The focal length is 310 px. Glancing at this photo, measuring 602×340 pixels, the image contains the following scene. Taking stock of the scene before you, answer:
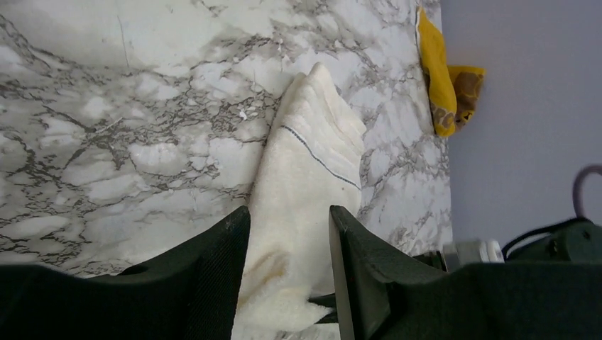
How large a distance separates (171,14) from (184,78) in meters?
0.05

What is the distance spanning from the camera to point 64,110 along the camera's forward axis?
171 millimetres

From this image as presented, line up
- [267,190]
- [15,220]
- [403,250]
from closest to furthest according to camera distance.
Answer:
[15,220]
[267,190]
[403,250]

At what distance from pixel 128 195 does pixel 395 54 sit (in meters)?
0.47

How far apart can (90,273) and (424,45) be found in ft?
2.12

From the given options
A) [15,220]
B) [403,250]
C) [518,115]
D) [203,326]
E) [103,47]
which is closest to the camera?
[203,326]

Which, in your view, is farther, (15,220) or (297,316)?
(297,316)

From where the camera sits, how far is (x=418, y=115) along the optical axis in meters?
0.60

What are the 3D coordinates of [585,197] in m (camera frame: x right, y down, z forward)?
(0.593, 0.049, 0.641)

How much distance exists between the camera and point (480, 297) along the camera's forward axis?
1.25 inches

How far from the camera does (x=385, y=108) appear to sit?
1.606 feet

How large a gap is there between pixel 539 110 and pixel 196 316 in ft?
2.74

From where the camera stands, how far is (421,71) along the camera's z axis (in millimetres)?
620

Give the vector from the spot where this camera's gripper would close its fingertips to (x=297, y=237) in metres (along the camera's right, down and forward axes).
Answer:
(0.002, 0.043, 0.148)

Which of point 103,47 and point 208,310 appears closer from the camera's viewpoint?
point 208,310

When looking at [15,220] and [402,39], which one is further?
[402,39]

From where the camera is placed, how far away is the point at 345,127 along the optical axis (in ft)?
1.18

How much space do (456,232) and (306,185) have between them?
64.7cm

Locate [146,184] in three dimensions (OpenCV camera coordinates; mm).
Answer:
(-105, 7, 205)

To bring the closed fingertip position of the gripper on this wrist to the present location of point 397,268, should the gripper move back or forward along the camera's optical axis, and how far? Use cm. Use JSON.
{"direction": "back", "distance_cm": 7.5}

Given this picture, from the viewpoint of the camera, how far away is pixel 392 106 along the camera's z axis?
1.670 feet

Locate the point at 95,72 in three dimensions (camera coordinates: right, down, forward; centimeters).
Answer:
(-12.5, -6.1, 18.3)

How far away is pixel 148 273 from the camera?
6.9 centimetres

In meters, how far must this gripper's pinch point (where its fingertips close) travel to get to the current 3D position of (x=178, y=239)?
0.11

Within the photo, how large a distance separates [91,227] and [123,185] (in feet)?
0.10

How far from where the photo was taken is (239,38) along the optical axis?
26.7cm

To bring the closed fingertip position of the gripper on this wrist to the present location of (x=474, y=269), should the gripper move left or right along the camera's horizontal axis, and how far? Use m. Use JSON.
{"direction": "right", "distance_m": 0.026}
